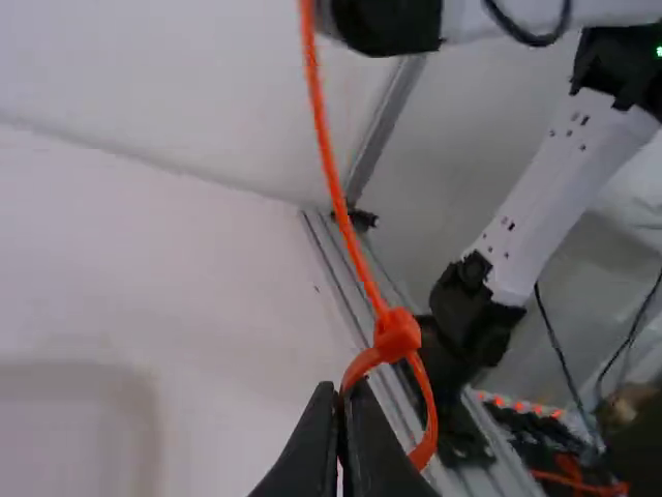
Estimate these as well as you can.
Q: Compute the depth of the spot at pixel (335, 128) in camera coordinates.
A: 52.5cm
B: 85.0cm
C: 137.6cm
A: B
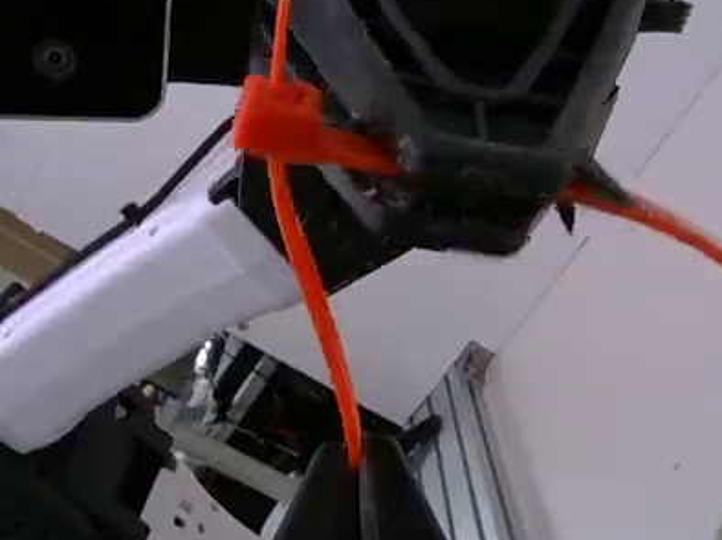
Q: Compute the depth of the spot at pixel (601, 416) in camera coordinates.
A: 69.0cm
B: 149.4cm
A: A
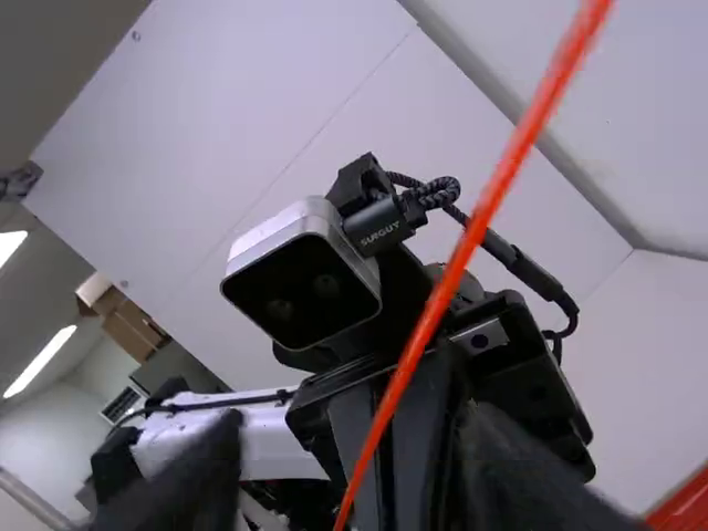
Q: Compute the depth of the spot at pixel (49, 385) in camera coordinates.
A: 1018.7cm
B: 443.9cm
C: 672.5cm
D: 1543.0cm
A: B
